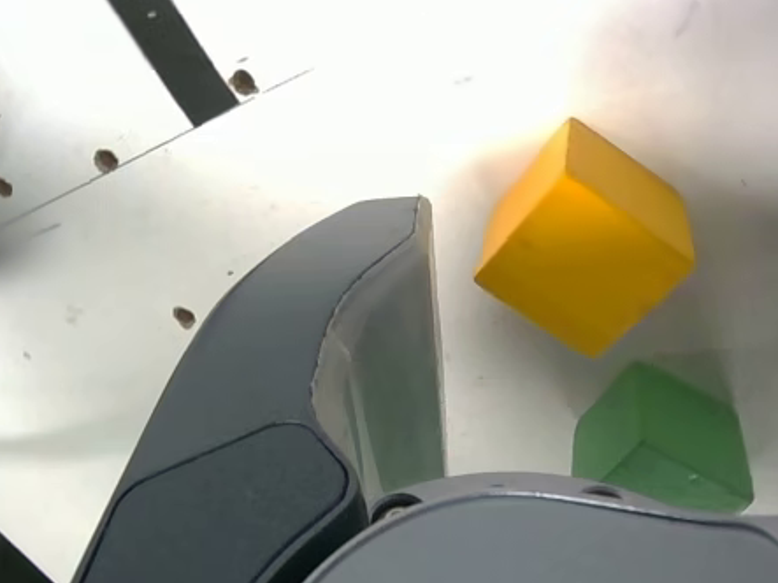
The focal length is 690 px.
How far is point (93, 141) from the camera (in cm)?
23.4
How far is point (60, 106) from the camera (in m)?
0.230
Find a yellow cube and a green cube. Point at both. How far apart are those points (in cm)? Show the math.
Yellow cube: pixel (589, 239), depth ≈ 16.6 cm
Green cube: pixel (655, 438), depth ≈ 20.3 cm
Gap in the image plane ≈ 6.4 cm
Depth gap = 20.3 − 16.6 = 3.7 cm
Straight-line distance = √(gap in the image plane² + depth gap²) = √(6.4² + 3.7²) = 7.4 cm
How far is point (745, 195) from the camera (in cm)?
19.4
